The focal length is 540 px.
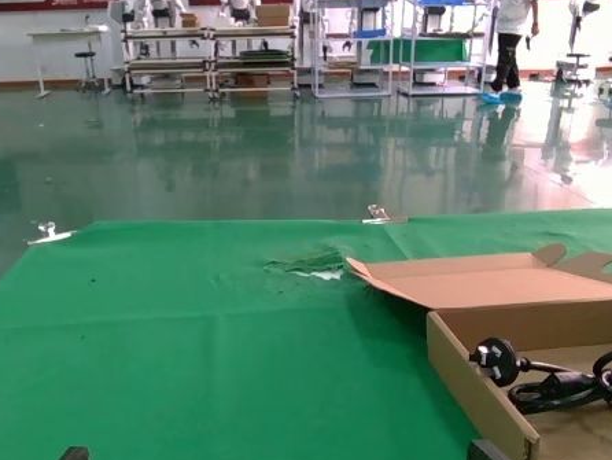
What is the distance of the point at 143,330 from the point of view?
59.2cm

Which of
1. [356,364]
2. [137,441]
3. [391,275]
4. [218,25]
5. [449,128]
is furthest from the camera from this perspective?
[218,25]

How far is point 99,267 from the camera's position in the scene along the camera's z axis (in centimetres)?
74.3

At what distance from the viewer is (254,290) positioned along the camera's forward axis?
68.1cm

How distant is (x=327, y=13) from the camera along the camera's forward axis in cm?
549.9

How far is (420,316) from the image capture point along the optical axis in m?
0.61

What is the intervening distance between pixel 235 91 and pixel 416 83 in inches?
73.83

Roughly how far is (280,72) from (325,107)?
2.703 ft

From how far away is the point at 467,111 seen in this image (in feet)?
16.27

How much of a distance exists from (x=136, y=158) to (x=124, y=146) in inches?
13.27

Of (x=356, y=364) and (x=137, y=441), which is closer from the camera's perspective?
(x=137, y=441)

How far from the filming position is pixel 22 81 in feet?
18.70

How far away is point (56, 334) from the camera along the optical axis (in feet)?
1.91

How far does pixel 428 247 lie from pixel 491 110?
14.909 ft

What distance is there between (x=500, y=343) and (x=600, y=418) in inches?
3.99

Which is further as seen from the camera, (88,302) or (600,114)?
(600,114)

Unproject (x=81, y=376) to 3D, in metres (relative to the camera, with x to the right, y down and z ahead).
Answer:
(-0.222, 0.146, 0.515)

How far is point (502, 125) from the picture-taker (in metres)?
4.53

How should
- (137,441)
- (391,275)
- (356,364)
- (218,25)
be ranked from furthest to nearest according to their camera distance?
(218,25) → (391,275) → (356,364) → (137,441)

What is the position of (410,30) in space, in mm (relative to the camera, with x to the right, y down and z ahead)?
(998, -1904, 5252)

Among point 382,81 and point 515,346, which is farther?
point 382,81

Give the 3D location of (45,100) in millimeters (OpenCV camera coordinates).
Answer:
(-2675, -1330, 5327)

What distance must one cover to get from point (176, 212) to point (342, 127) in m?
2.02
